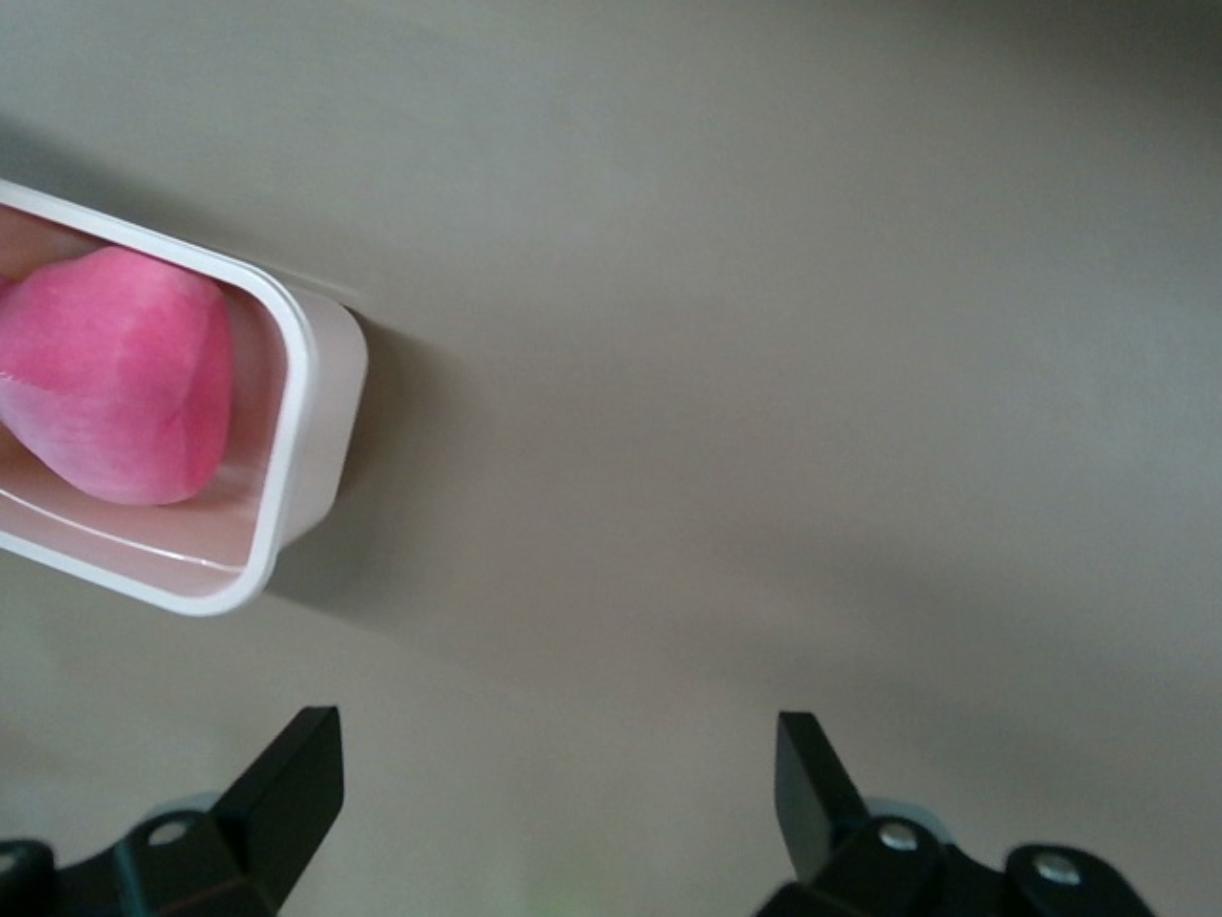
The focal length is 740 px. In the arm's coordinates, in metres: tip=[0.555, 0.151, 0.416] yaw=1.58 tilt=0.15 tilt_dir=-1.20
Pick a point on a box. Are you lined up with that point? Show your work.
Box: pixel (316, 409)
Where the gripper would land: (670, 448)
Error right in the picture ≈ -0.228 m
Error up in the picture ≈ 0.041 m
Picture right, in the arm's axes = (cos(yaw), sin(yaw)) = (cos(1.58), sin(1.58)) = (-0.009, 1.000)
Picture up, in the arm's axes = (-sin(yaw), cos(yaw)) = (-1.000, -0.009)
Move = error right × picture right + error up × picture up = -0.228 × (-0.009, 1.000) + 0.041 × (-1.000, -0.009) = (-0.039, -0.228) m
Goal = tip + move = (0.555, 0.151) + (-0.039, -0.228) = (0.516, -0.077) m
Length of the move = √((-0.039)² + (-0.228)²) = 0.231 m
Lined up (within 0.02 m)? 0.231 ≥ 0.02, so no
